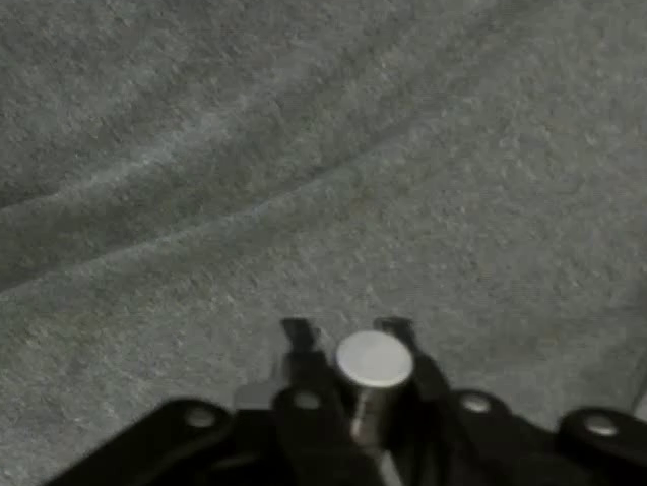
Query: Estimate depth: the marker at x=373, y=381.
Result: Approximately 141 millimetres.
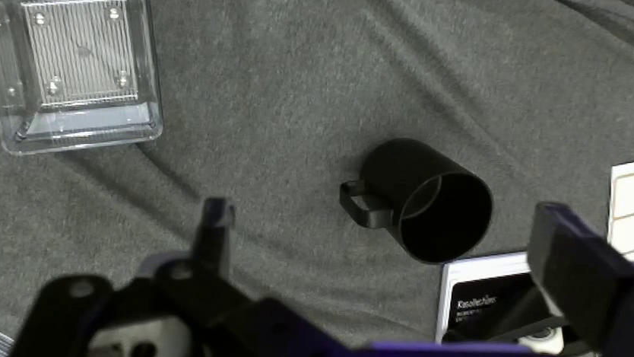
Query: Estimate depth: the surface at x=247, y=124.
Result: Approximately 491 millimetres.
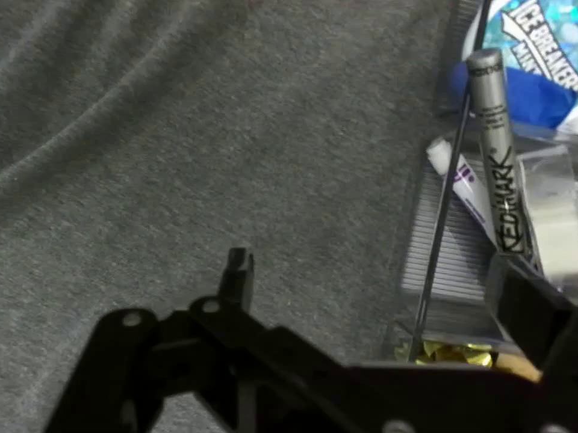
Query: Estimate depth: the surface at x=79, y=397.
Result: Approximately 82 millimetres.
